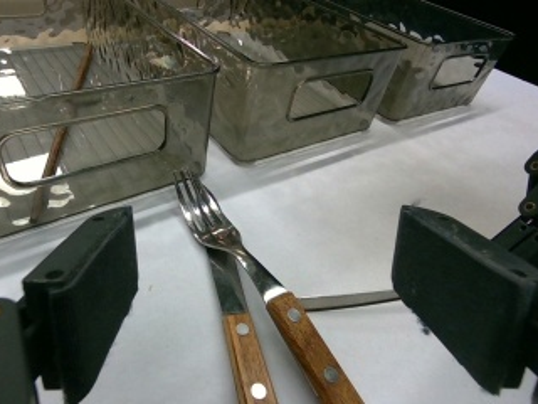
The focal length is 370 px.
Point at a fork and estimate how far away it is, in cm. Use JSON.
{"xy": [216, 233], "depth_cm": 21.2}
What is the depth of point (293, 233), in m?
0.226
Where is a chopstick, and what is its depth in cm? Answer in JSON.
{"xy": [59, 143], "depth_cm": 25.0}
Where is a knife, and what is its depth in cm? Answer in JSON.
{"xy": [251, 374], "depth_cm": 14.7}
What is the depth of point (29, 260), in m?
0.185
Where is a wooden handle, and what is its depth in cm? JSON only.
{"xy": [335, 389], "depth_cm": 14.1}
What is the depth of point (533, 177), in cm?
19.1
